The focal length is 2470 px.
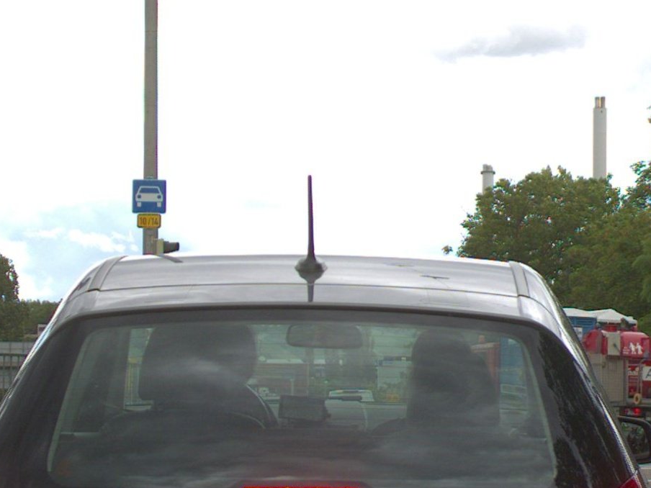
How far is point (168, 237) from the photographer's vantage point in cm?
4638

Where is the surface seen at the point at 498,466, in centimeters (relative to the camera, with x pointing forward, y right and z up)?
(557, 39, -50)

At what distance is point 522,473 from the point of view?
5450 millimetres

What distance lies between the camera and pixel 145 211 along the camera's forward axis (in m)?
43.9

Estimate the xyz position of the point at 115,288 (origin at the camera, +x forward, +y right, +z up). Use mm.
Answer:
(5653, -477, -103)

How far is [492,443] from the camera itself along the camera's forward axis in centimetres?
513

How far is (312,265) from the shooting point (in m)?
6.08

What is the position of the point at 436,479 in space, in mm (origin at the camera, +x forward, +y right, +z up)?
(5092, 228, -483)

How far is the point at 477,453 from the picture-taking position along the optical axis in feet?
17.0

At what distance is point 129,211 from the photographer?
4369cm

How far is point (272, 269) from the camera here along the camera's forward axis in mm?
6465

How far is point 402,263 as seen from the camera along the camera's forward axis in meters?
5.94
